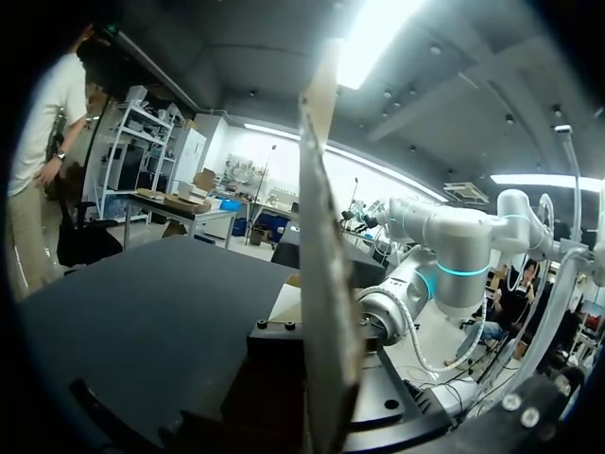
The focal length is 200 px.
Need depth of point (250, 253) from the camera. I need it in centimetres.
It's 319.0 centimetres away.

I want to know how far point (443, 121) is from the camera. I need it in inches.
Point (443, 121) sits about 98.9 inches away.

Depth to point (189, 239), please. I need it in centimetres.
Estimated at 67.4 centimetres.

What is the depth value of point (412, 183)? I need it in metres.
Point (412, 183) sits about 4.887 metres away.

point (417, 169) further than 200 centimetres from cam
yes

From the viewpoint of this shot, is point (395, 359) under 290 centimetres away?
yes

